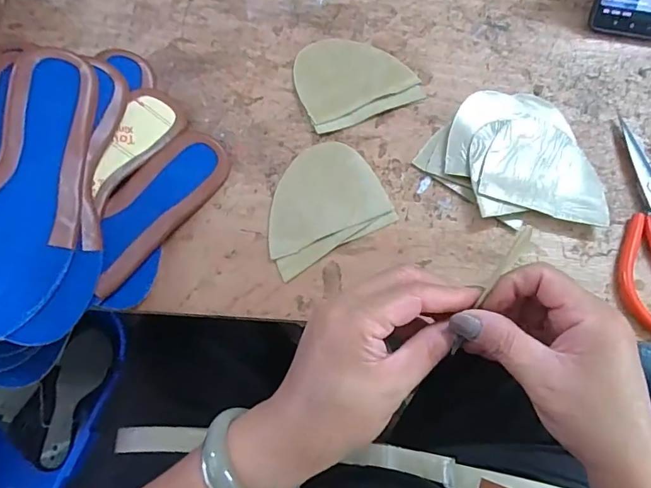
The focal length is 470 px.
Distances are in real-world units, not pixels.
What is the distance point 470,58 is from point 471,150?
11.1 centimetres

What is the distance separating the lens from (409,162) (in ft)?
1.30

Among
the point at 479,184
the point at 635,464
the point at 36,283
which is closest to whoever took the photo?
the point at 635,464

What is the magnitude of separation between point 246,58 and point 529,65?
0.872ft

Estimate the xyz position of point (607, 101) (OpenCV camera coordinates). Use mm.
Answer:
(256, -129, 395)

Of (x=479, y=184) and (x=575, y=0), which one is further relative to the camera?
(x=575, y=0)

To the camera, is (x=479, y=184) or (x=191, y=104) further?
(x=191, y=104)

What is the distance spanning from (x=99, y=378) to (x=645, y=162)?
0.92 meters

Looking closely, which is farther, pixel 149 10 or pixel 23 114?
pixel 149 10

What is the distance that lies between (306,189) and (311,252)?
5.3 centimetres

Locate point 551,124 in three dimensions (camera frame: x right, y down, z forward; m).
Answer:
(0.194, -0.102, 0.378)

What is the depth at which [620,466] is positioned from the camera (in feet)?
0.71

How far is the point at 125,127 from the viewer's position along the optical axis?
39.5cm

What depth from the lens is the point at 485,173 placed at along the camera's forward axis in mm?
366

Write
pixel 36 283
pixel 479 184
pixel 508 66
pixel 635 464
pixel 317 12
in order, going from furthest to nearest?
pixel 317 12 → pixel 508 66 → pixel 479 184 → pixel 36 283 → pixel 635 464

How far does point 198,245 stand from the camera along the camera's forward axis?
39.3cm

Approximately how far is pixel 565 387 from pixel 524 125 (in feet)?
0.78

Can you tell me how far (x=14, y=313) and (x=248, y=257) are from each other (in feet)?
0.50

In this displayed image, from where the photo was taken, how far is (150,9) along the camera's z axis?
48.2cm

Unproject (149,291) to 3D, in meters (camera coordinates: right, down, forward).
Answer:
(-0.135, 0.037, 0.383)

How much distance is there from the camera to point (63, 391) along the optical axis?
2.886ft

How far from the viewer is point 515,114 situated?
38.4cm

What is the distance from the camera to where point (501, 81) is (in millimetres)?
413
